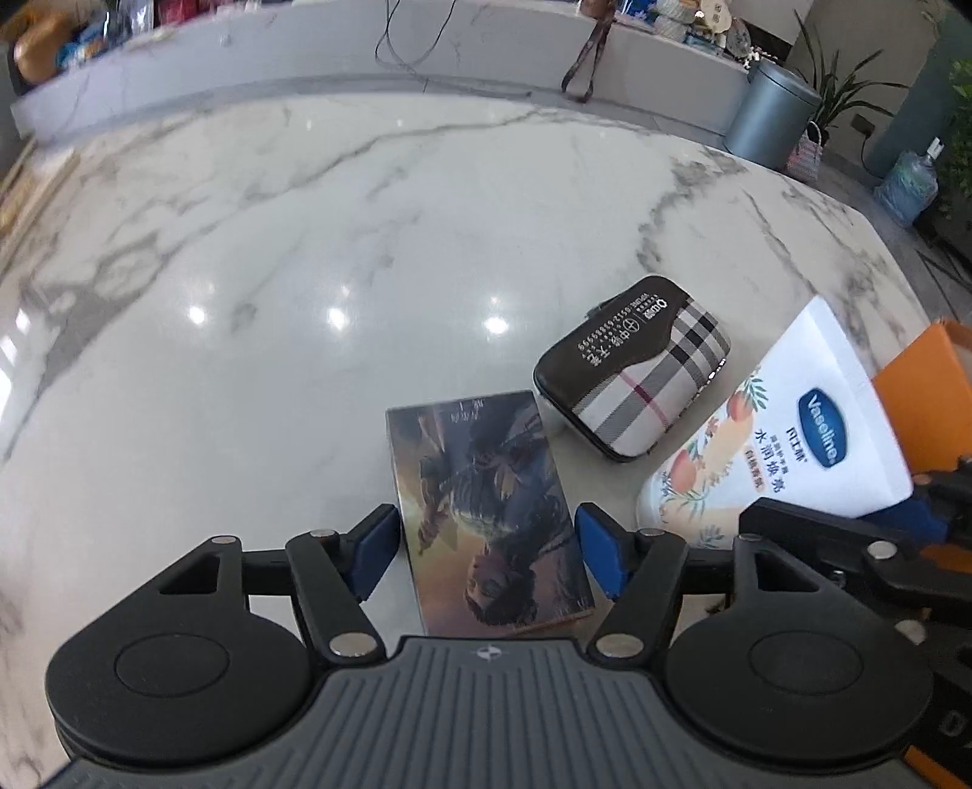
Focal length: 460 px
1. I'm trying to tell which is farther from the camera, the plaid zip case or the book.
the plaid zip case
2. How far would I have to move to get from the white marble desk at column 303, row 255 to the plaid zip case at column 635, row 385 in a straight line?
18.4 cm
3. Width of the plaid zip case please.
6.0 cm
